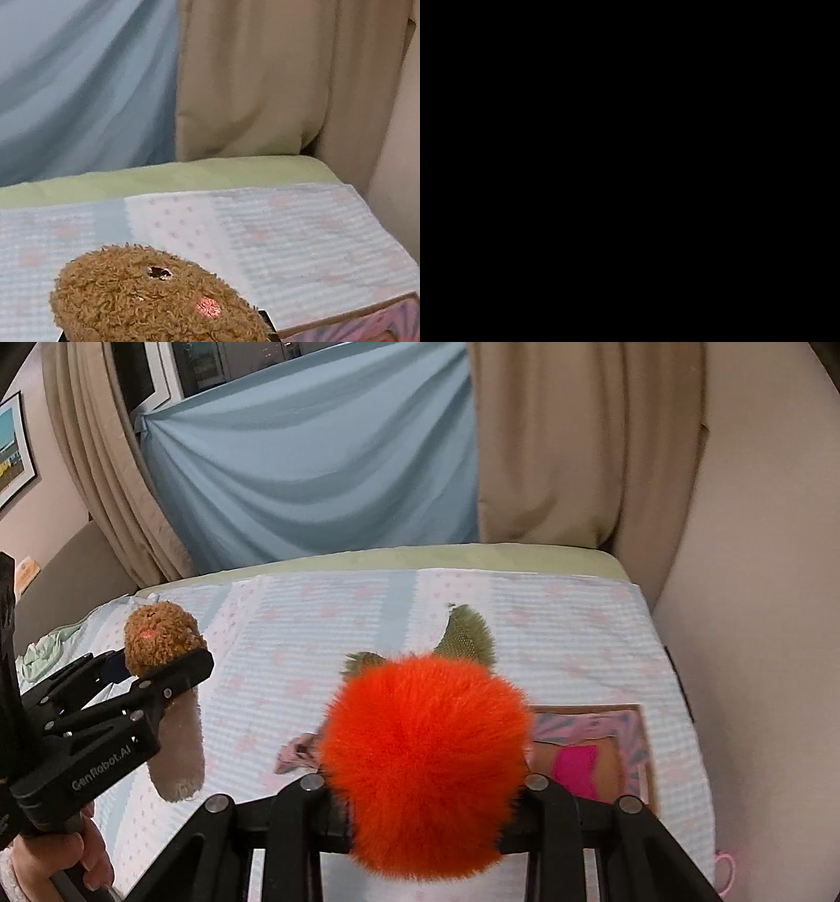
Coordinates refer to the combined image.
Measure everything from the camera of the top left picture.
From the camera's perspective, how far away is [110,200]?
81.5 cm

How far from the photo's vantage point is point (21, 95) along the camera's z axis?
0.820m

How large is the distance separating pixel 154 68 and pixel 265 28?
324 mm

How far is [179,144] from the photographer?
2.889 ft

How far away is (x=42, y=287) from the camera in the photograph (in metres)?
0.584

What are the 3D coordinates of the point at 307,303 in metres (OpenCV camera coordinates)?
(0.179, 0.228, 0.604)

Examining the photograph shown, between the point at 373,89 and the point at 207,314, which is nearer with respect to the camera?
the point at 207,314

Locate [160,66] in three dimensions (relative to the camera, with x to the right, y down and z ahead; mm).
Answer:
(-126, -281, 938)

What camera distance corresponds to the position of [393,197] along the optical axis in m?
0.928

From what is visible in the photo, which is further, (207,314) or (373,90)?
(373,90)

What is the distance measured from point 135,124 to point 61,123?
20.2 cm

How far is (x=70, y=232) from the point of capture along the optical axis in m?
0.721

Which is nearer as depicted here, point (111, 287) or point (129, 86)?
point (111, 287)

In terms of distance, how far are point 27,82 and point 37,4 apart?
20.1 centimetres

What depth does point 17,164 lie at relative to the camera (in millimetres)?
891

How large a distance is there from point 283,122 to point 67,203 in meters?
0.548

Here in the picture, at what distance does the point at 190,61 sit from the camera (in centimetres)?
77.4
